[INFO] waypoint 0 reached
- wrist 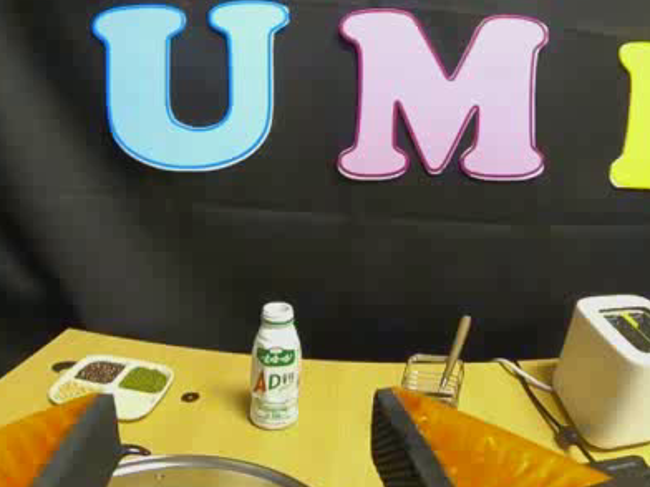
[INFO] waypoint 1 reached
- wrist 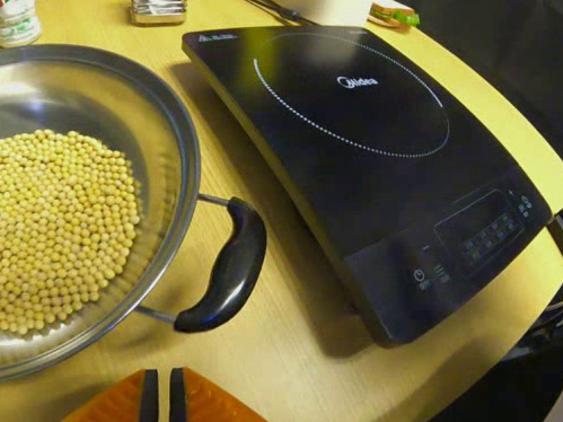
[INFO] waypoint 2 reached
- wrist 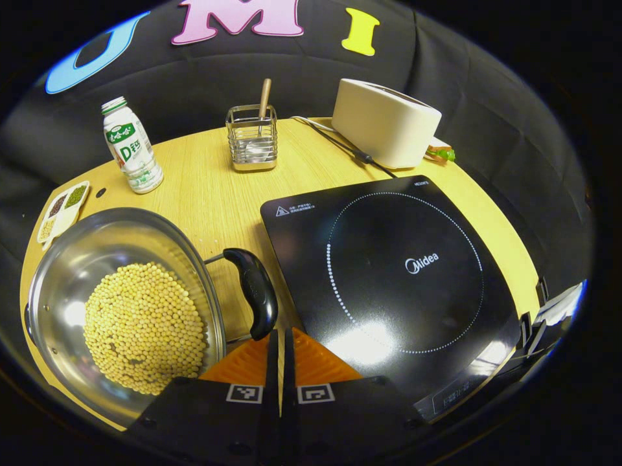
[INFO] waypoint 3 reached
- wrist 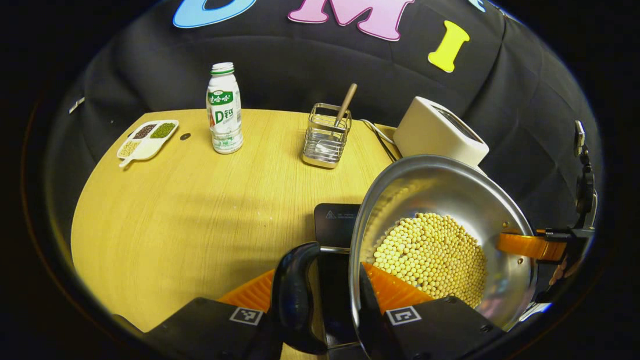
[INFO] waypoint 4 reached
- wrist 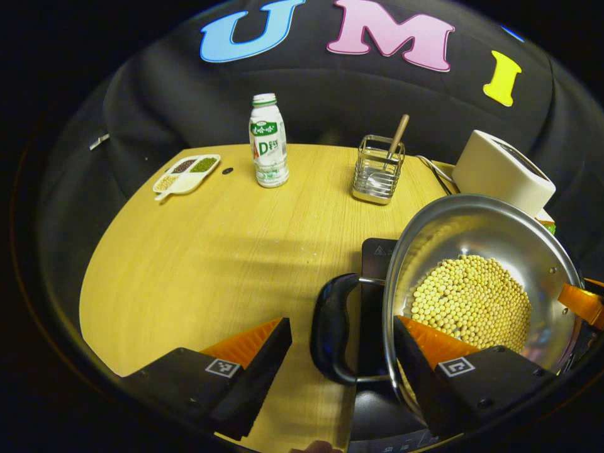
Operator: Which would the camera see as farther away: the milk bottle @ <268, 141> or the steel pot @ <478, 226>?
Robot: The milk bottle
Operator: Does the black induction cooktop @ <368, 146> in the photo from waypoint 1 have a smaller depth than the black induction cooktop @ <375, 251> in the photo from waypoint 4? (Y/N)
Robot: N
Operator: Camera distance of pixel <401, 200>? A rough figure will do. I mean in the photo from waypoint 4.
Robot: Roughly 35 centimetres
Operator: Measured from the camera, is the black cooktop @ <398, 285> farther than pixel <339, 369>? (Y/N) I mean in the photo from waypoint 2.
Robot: Y
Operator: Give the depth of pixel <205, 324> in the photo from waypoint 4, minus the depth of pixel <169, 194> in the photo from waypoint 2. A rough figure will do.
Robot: -7 centimetres
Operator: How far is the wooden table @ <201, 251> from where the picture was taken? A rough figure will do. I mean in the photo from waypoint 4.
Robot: Roughly 29 centimetres
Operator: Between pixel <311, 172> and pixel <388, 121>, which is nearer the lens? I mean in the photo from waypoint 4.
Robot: Pixel <311, 172>
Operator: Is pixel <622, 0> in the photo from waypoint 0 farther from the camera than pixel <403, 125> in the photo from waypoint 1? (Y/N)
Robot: Y
